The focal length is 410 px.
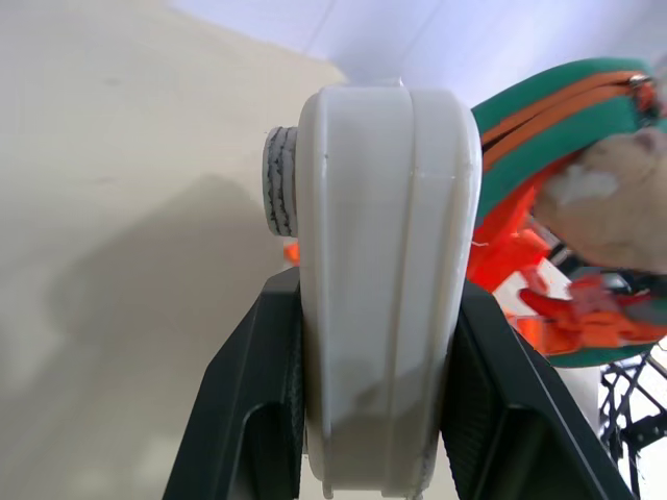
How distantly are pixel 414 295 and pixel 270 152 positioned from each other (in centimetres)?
3.7

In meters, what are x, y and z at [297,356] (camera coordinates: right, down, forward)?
(-0.006, 0.017, 0.065)

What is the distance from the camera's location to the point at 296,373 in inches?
2.52

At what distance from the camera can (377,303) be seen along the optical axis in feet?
0.214

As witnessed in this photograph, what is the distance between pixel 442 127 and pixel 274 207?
0.032m

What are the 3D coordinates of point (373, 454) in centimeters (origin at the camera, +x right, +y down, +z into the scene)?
(0.7, 3.8, 7.6)

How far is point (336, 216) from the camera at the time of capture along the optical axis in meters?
0.064

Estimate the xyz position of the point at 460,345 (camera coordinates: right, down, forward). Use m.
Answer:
(0.021, 0.015, 0.067)

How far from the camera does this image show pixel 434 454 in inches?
2.98

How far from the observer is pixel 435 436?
7.3cm

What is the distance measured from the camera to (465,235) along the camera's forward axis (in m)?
0.063

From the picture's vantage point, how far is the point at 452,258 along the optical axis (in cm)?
6.4

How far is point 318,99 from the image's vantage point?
0.218ft

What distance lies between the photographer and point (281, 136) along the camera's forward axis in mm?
78

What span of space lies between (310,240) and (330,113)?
0.021 meters
